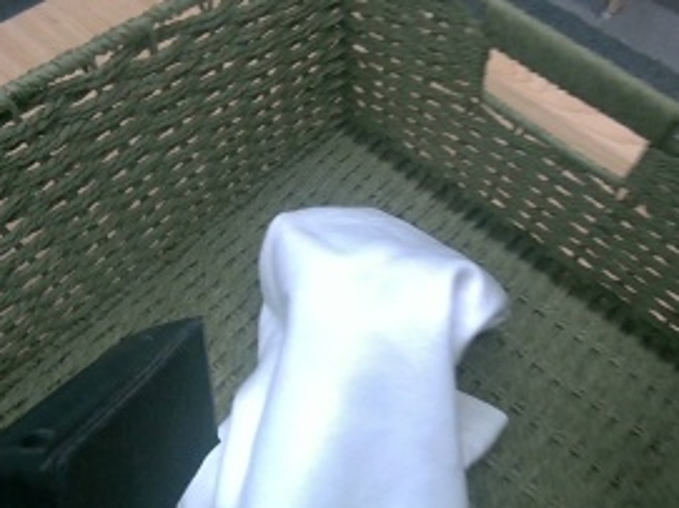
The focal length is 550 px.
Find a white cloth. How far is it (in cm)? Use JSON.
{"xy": [357, 414], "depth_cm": 18.5}
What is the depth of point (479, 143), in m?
0.280
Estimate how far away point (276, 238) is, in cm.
22.2
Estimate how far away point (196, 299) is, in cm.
27.3
